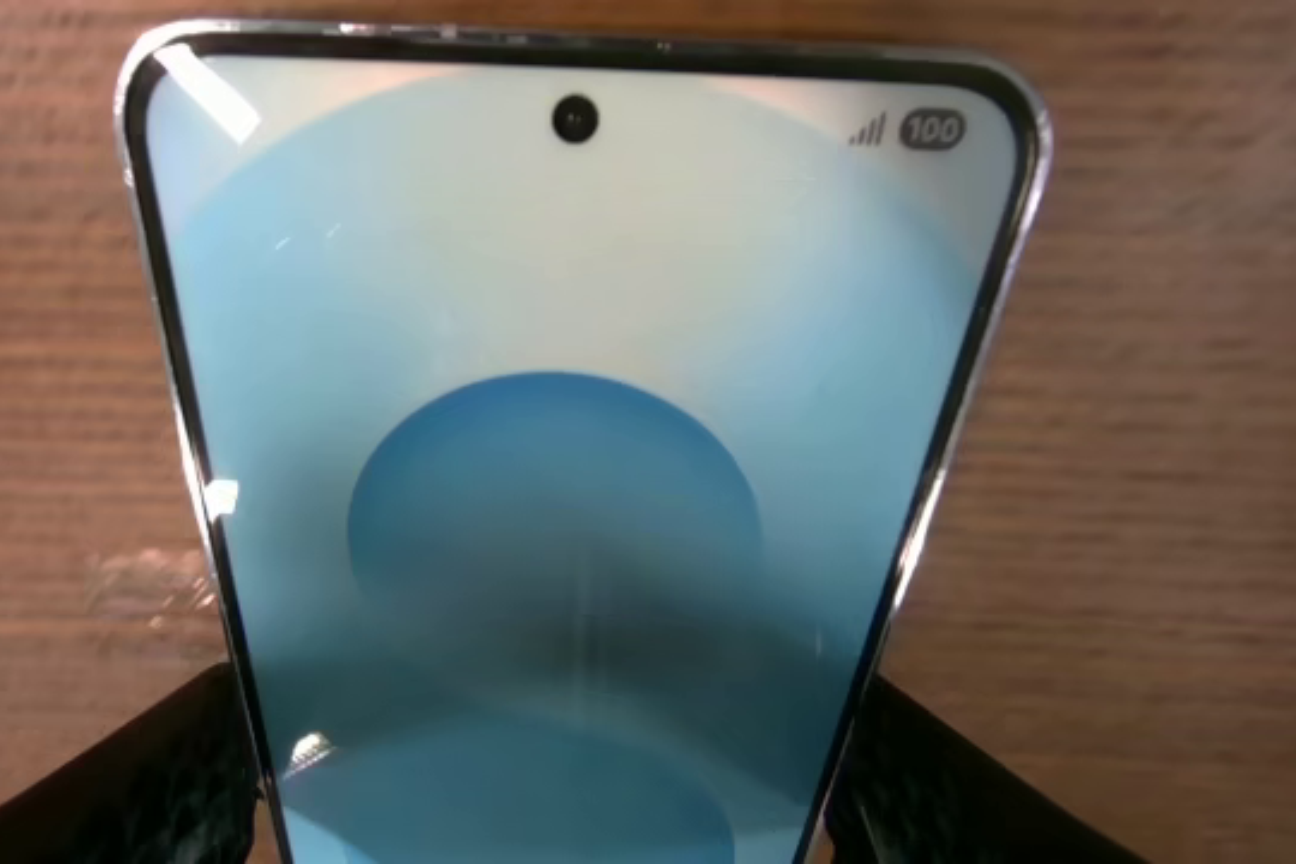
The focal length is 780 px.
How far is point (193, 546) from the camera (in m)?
0.089
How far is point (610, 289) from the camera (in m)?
0.065
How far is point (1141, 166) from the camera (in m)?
0.066
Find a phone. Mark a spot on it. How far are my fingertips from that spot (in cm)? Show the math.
Where the fingertips would meet: pixel (538, 710), depth ≈ 9.5 cm
Phone: pixel (579, 277), depth ≈ 6.5 cm
Forward = object depth - fingertip depth = 6.5 - 9.5 = -3.0 cm
Right of the fingertips ≈ 0.4 cm
Down from the fingertips ≈ -4.7 cm
Distance = √(forward² + right² + down²) = √((-3.0)² + 0.4² + (-4.7)²) = 5.6 cm
